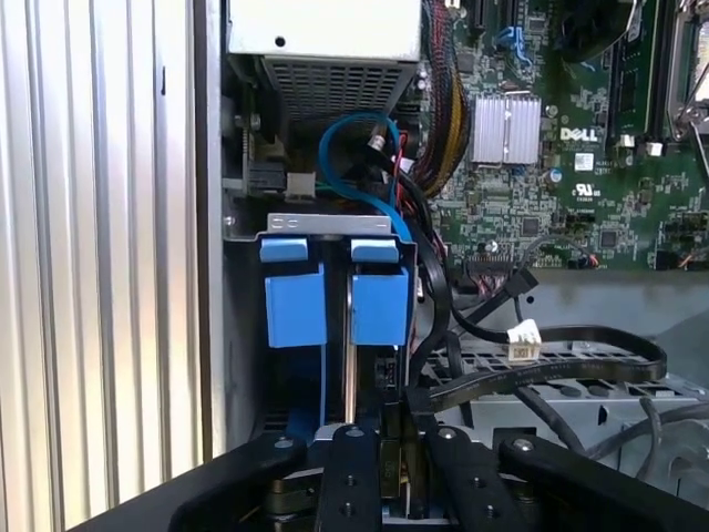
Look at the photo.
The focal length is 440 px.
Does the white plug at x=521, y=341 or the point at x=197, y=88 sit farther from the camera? The white plug at x=521, y=341
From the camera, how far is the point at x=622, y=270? 0.320 metres
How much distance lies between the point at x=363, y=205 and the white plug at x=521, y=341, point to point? 0.155 metres
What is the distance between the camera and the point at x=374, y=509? 0.080 metres
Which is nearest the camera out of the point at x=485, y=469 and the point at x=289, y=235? The point at x=485, y=469
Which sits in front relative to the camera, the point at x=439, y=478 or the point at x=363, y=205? The point at x=439, y=478
